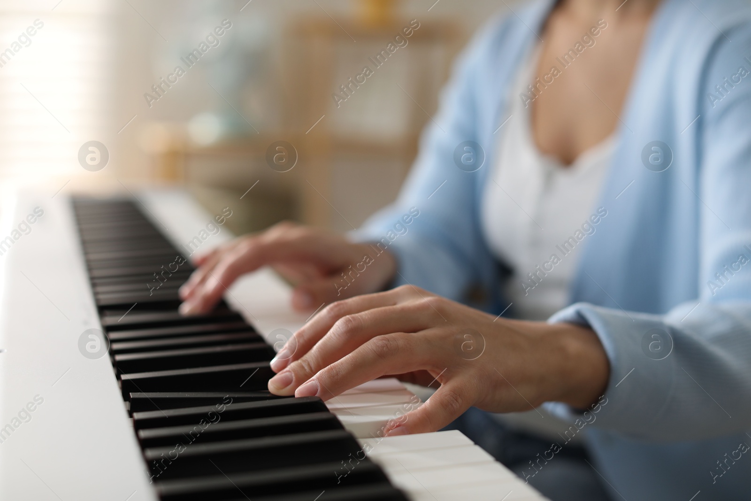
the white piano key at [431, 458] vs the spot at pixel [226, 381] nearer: the white piano key at [431, 458]
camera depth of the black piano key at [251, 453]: 0.420 m
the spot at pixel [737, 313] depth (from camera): 0.565 m
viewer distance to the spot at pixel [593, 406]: 0.543 m
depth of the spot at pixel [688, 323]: 0.557 m
